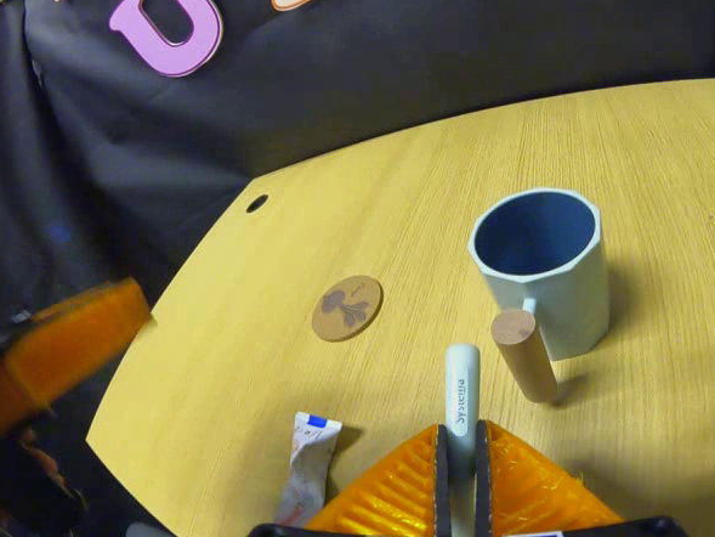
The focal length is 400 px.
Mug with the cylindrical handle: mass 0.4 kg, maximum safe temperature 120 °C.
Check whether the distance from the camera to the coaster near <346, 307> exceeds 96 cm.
No.
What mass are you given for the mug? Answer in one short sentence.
The mug's mass is given as 0.4 kg.
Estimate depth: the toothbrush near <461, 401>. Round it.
Roughly 14 cm from the viewpoint.
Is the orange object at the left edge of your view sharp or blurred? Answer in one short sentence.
The orange object at the left edge is blurred.
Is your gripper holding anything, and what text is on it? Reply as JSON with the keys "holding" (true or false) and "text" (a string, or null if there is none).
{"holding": true, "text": "Systema"}
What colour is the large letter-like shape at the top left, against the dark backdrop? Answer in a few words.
Light purple
